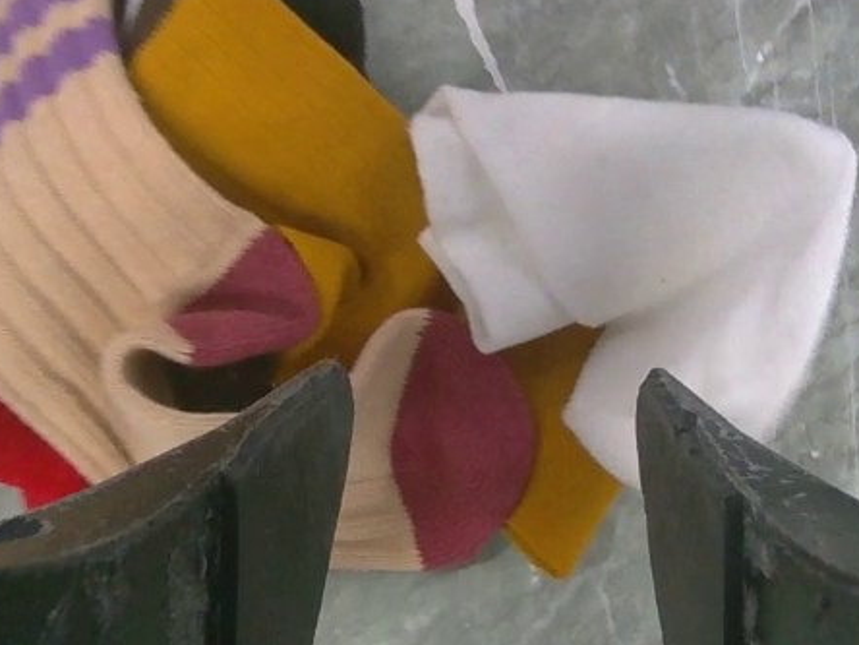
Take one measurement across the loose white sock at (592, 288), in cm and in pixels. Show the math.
Actual span ~ 9.8 cm
Opposite edges: (447, 277), (831, 307)
Span in pixels = sqrt((831 - 447)**2 + (307 - 277)**2) = 385 px
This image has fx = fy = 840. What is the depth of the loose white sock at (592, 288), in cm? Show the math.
Depth = focal length * actual span / span in pixels = 840 * 9.8 / 385 = 21.4 cm
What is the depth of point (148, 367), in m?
0.18
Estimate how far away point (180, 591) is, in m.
0.08
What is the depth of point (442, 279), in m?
0.24
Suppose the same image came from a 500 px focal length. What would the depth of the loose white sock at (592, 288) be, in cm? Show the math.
Depth = focal length * actual span / span in pixels = 500 * 9.8 / 385 = 12.7 cm
